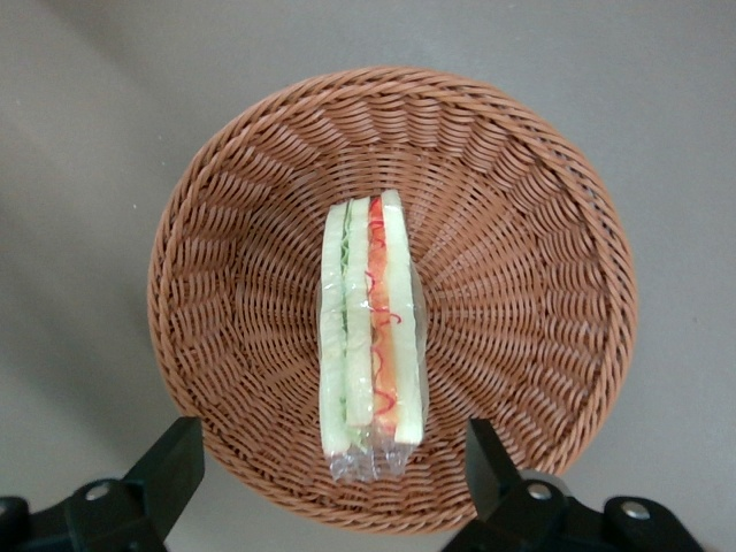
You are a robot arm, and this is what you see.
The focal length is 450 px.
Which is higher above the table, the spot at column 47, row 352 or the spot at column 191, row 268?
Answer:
It's the spot at column 191, row 268.
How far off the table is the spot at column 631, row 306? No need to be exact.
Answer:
Its height is 6cm.
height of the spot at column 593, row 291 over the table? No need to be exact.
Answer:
Its height is 5cm.
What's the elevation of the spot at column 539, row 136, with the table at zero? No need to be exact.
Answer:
It's 6cm up.
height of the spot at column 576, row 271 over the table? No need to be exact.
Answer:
It's 4cm up.
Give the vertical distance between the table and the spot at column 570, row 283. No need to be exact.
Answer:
It's 3cm up.
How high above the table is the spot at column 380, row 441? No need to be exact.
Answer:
It's 13cm up.
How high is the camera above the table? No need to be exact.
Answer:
It's 31cm up.
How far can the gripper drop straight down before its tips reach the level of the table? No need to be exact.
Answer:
The tips are 16cm up.
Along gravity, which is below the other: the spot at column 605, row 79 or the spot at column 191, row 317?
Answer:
The spot at column 605, row 79 is lower.
